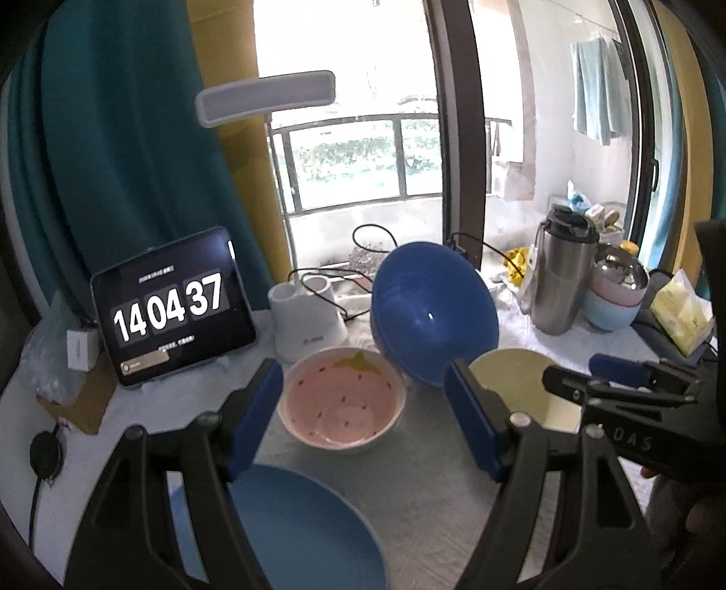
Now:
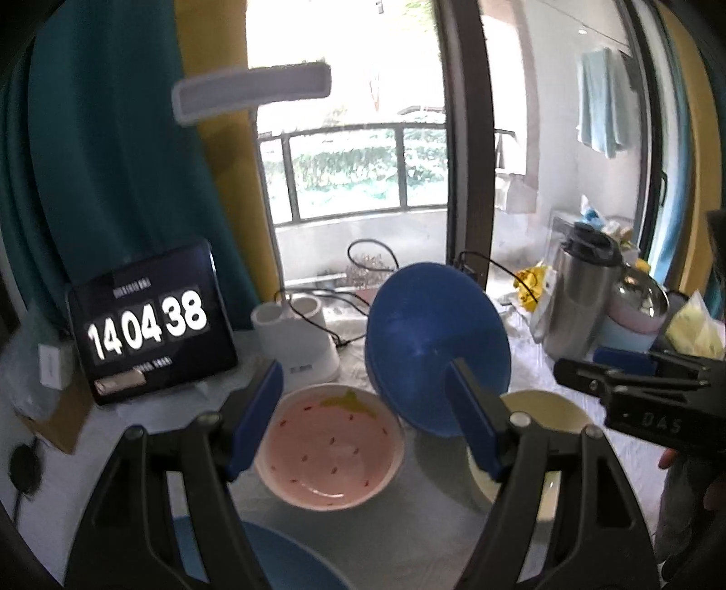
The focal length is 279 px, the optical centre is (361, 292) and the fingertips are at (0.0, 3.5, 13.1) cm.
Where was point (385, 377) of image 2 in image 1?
[389, 339]
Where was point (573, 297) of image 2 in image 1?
[555, 271]
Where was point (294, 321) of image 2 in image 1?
[307, 297]
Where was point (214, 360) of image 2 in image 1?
[234, 336]
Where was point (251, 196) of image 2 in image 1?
[266, 188]
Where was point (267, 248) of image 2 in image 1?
[281, 234]
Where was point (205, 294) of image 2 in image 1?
[225, 277]
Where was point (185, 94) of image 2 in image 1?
[207, 101]
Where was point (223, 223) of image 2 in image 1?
[241, 212]
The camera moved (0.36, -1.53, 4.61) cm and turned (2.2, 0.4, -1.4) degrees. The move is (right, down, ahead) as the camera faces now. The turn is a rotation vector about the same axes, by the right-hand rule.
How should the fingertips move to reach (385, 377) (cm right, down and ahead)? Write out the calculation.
In image 1: (389, 339)
Lens distortion: too large to triangulate
Depth ~ 23.6 cm
Right of the camera ~ 2.2 cm
Down from the camera ~ 7.4 cm
From the fingertips = (right, down, depth) - fingertips = (2.2, 7.4, 23.6) - (0.0, 3.5, 13.1) = (2.2, 3.9, 10.5) cm
Is that point where the fingertips would close? no
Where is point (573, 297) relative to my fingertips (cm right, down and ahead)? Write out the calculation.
In image 1: (555, 271)
Lens distortion: too large to triangulate
Depth ~ 24.8 cm
Right of the camera ~ 24.1 cm
Down from the camera ~ 0.5 cm
From the fingertips = (right, down, depth) - fingertips = (24.1, 0.5, 24.8) - (0.0, 3.5, 13.1) = (24.1, -3.0, 11.7) cm
Is that point where the fingertips would close? no
